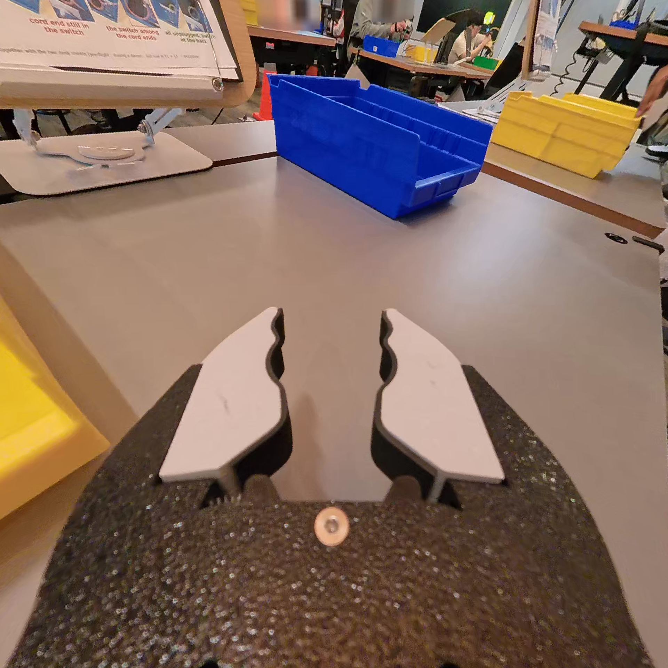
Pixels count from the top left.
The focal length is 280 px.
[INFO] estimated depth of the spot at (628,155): 947 millimeters
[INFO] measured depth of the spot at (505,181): 613 millimeters
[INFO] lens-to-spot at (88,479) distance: 143 millimeters
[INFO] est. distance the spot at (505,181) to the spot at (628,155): 753 millimeters
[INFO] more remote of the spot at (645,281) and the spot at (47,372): the spot at (645,281)
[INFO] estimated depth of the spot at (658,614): 142 millimeters
